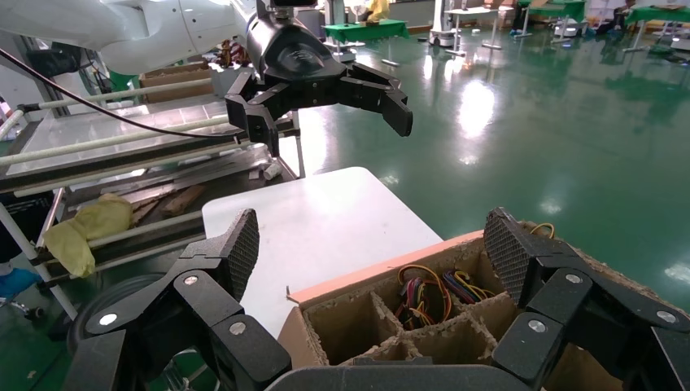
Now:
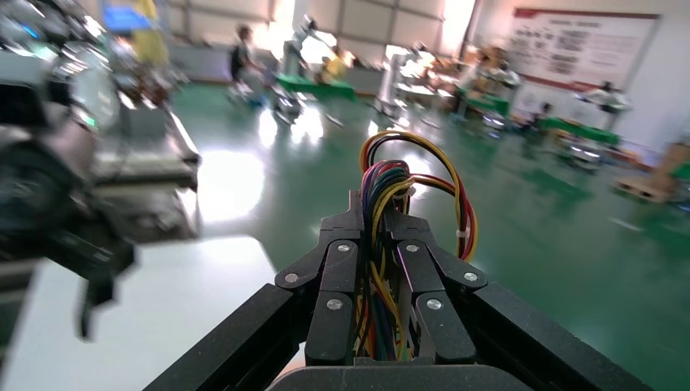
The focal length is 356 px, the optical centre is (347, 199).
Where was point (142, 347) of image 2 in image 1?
[302, 256]
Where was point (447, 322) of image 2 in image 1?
on the gripper
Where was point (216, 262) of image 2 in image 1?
[336, 188]
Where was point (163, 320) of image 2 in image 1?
[310, 235]
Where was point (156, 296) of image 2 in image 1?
[297, 219]
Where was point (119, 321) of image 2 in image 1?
[276, 239]
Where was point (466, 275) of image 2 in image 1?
on the gripper
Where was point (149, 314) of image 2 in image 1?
[297, 232]
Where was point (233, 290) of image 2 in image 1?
[359, 208]
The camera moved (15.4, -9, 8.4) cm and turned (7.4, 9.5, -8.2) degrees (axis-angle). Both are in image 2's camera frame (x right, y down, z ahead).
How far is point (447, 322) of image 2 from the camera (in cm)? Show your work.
In image 1: it moves with the camera, so can't triangulate
Depth ~ 8.2 cm
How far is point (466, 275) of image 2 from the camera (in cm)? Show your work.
In image 1: it moves with the camera, so can't triangulate
Depth ~ 10.1 cm
